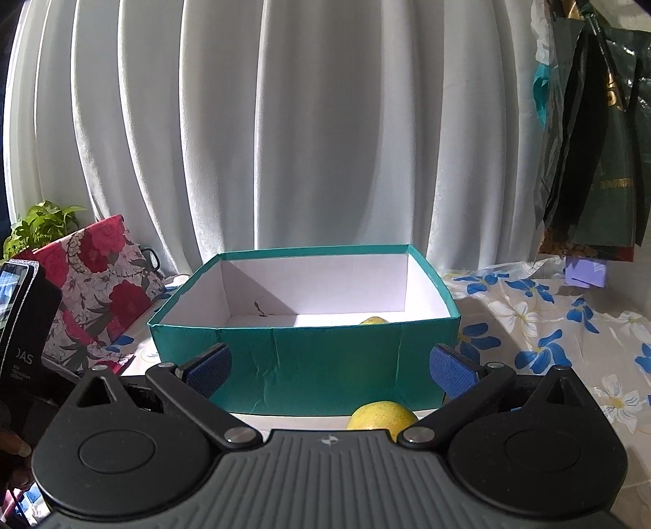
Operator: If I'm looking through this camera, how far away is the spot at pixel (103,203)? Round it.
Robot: 0.57 meters
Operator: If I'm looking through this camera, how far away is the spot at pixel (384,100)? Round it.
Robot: 0.48 meters
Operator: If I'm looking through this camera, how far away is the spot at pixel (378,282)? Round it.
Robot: 0.44 meters
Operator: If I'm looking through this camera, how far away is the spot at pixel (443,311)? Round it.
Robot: 0.28 meters
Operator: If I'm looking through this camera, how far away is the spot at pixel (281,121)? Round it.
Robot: 0.48 meters
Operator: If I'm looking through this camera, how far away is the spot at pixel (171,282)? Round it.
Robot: 0.61 meters
